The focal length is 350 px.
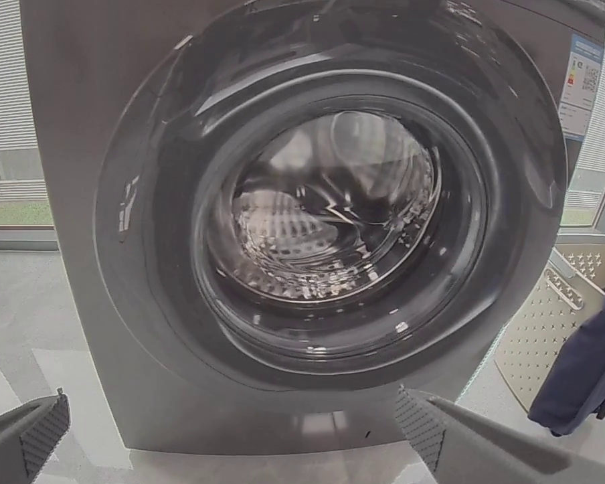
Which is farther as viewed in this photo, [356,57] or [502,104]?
[502,104]

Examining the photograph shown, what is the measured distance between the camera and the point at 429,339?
42.8cm

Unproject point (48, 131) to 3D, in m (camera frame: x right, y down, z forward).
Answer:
(-0.218, -0.097, 0.242)

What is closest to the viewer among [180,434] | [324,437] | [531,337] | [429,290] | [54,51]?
[54,51]

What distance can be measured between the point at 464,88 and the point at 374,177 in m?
0.12

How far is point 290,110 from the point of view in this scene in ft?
0.93

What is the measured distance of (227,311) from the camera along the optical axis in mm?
393

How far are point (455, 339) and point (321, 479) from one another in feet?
1.21

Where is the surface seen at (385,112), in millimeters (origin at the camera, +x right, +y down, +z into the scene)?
(78, -114, 305)

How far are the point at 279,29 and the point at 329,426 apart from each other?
56.4cm

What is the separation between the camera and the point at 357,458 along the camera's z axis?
24.34 inches

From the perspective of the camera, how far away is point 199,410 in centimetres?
47.5

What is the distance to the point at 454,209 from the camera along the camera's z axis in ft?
1.26

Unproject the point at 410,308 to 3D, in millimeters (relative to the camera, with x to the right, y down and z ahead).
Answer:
(138, 84, 442)

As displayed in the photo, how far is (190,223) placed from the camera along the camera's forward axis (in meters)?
0.31

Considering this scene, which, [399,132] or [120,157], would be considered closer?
[120,157]

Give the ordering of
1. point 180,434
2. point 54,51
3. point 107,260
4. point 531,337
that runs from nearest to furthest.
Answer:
point 54,51
point 107,260
point 180,434
point 531,337

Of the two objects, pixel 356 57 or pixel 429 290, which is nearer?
pixel 356 57

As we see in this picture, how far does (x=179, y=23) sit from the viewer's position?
0.737 feet

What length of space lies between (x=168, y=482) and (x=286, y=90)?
63.3cm

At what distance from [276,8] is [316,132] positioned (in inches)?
4.39

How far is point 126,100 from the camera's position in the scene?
9.75 inches

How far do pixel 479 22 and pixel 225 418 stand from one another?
1.909 ft
